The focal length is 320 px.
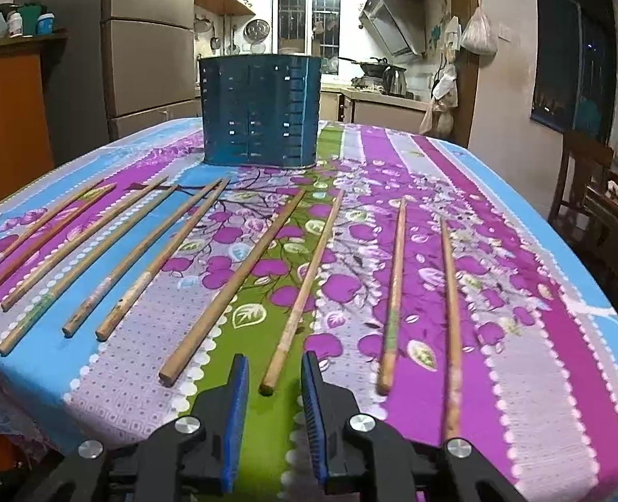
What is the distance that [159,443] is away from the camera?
61 millimetres

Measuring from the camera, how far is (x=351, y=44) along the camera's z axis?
3.025 meters

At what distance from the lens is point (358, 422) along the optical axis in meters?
0.075

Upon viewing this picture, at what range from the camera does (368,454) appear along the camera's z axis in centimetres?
6.5

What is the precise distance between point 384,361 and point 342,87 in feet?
10.459

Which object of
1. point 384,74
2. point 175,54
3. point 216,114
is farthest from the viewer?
point 384,74

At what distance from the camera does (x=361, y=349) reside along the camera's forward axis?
14.8cm

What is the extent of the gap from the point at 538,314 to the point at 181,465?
0.756ft

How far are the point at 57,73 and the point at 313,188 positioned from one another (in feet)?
3.678

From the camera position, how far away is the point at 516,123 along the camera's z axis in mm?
1313

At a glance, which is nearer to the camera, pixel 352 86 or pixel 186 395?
pixel 186 395

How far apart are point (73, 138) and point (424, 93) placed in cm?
215.9

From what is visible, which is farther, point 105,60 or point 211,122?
point 105,60

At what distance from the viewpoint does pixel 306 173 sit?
36.9cm

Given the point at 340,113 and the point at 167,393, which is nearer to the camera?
the point at 167,393

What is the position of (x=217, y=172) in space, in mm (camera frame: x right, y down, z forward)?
(-106, -95, 359)

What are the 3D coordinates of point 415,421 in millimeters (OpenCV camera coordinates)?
(46, 69, 115)

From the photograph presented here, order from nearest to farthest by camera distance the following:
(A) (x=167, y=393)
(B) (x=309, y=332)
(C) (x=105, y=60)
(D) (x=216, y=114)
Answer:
(A) (x=167, y=393)
(B) (x=309, y=332)
(D) (x=216, y=114)
(C) (x=105, y=60)

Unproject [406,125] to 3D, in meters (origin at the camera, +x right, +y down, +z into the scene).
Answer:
(0.563, -0.720, 1.663)

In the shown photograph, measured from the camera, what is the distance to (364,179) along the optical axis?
14.59 inches

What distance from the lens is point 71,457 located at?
0.161ft

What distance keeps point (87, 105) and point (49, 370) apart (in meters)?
1.074

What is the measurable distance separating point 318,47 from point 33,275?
3778 millimetres
